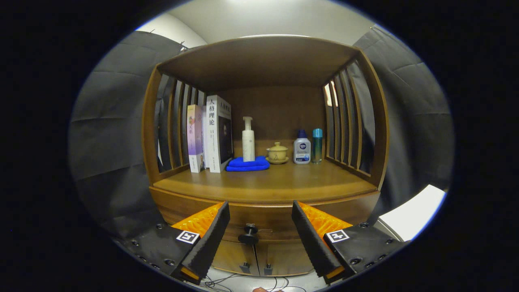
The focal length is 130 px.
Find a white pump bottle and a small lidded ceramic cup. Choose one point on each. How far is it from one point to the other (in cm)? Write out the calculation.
White pump bottle: pixel (248, 140), depth ≈ 44.8 cm
Small lidded ceramic cup: pixel (277, 153), depth ≈ 45.5 cm
Difference in the image plane ≈ 11.1 cm
Depth difference = 45.5 − 44.8 = 0.7 cm
Distance = √(difference in the image plane² + depth difference²) = √(11.1² + 0.7²) = 11.1 cm
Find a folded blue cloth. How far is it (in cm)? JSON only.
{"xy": [247, 164], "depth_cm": 39.7}
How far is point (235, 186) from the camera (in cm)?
27.5
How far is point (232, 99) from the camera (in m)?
0.53
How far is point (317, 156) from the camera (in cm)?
44.9
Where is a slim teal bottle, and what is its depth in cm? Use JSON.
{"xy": [317, 145], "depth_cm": 44.1}
